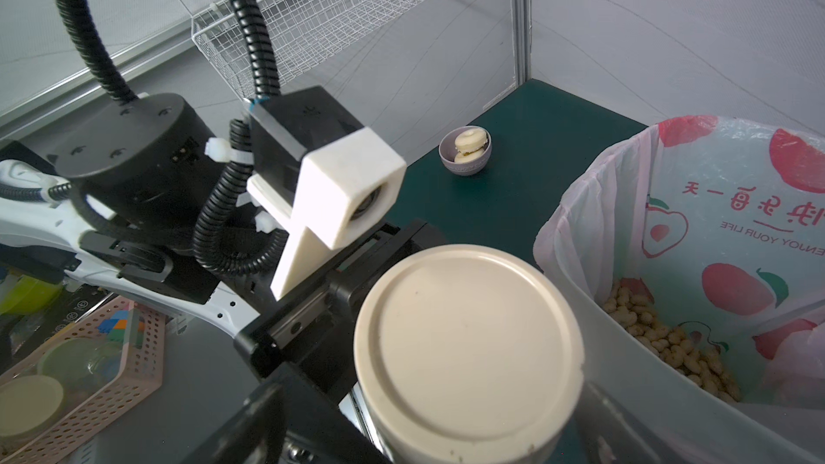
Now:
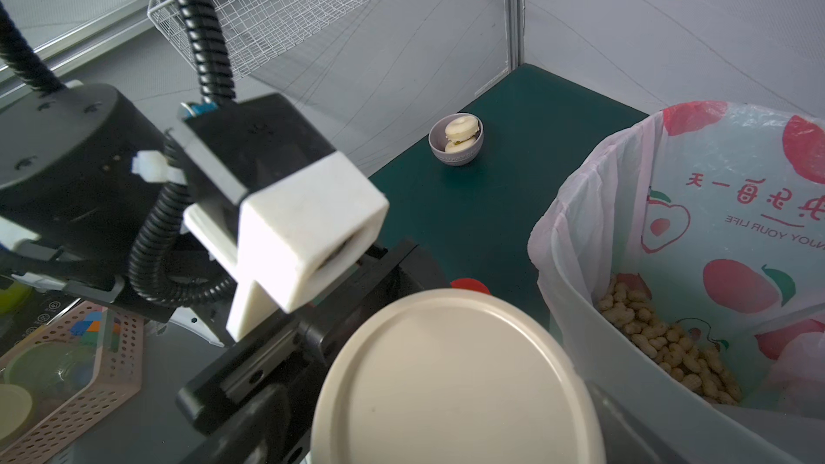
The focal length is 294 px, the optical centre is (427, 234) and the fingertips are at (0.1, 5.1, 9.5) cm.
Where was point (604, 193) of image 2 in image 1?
[604, 199]
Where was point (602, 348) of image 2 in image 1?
[607, 344]
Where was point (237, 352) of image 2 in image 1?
[279, 307]
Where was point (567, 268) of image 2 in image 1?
[570, 268]
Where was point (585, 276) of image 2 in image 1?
[587, 277]
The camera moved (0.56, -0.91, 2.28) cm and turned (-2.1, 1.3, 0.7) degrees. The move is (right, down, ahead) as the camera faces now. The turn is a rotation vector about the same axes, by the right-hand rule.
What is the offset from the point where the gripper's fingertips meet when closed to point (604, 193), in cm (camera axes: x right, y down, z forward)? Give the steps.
In image 1: (604, 199)
Lens distortion: small
With the camera's turn undone = (604, 199) rotated by (2.1, -1.3, -0.7) degrees = (595, 186)
Shift in x = 595 - 604 = -9 px, too small to triangulate
Estimated depth: about 24.7 cm
Right of the camera: about 14.9 cm
Down from the camera: about -3.2 cm
From the fingertips = (right, down, depth) - fingertips = (14.9, -3.2, 24.7) - (0.1, 5.1, 9.5) = (14.8, -8.3, 15.2) cm
Between the fingers? no
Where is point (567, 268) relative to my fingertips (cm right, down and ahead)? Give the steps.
In image 1: (570, 268)
Lens distortion: small
With the camera's turn undone = (570, 268) rotated by (2.1, -1.3, -0.7) degrees = (562, 255)
Shift in y = 255 - 268 = -13 px
Pixels from centre = 255 - 234 = 21 px
Depth = (focal length * move down - pixels from centre * move ahead) / shift = (294 * (-0.91) - 21 * 2.28) / (-13) = (-267.54 - 47.88) / (-13) = -315.42 / (-13) = 24.3 cm
Right of the camera = (x - centre x) * depth / focal length = (567 - 427) * 24.3 / 294 = 11.6 cm
Down from the camera = (y - centre y) * depth / focal length = (268 - 234) * 24.3 / 294 = 2.8 cm
From the fingertips = (right, down, depth) - fingertips = (11.6, 2.8, 24.3) - (0.1, 5.1, 9.5) = (11.5, -2.3, 14.8) cm
Between the fingers? no
